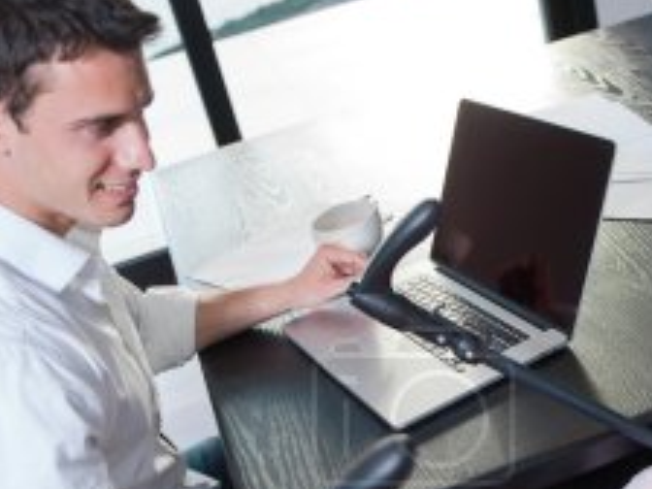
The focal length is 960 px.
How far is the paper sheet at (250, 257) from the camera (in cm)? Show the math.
Edges: (185, 281), (316, 242)
Real size ~ 20.7 cm
Apparent size = sqrt((316 - 185)**2 + (281 - 242)**2) = 137 px
Depth = focal length * real size / apparent size = 960 * 20.7 / 137 = 145.1 cm
